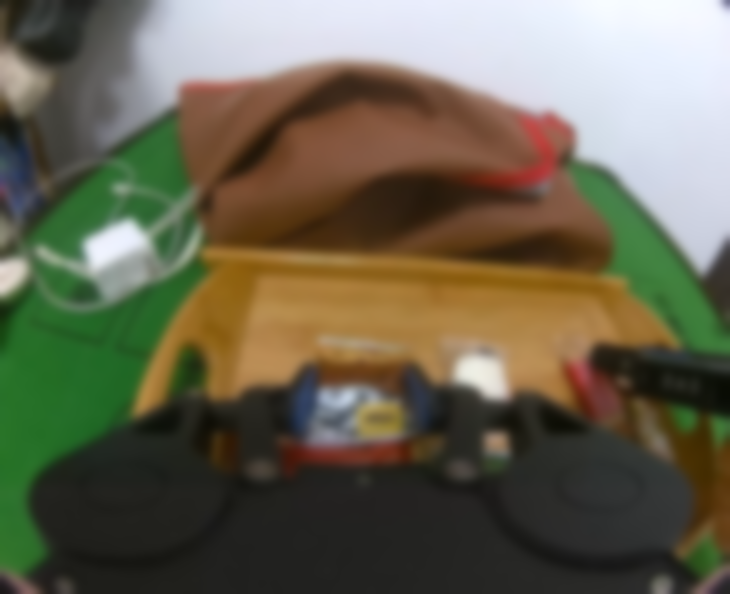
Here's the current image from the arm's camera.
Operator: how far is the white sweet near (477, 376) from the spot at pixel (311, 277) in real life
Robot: approximately 12.9 cm
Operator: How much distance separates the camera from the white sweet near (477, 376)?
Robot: approximately 17.4 cm
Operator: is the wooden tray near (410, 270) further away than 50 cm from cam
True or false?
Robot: false
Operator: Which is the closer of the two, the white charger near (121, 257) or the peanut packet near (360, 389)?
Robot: the peanut packet
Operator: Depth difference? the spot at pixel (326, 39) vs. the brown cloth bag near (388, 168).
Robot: approximately 33.1 cm
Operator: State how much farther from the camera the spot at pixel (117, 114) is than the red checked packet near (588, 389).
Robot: approximately 39.5 cm
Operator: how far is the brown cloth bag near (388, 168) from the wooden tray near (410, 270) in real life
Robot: approximately 8.0 cm
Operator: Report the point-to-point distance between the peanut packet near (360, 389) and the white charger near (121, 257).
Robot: approximately 19.8 cm
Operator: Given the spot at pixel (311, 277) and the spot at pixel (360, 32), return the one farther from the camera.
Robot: the spot at pixel (360, 32)
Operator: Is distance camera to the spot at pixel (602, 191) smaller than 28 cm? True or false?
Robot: false
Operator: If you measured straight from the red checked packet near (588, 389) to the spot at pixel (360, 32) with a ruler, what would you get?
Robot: approximately 64.4 cm
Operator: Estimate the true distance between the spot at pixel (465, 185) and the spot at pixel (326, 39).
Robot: approximately 50.9 cm
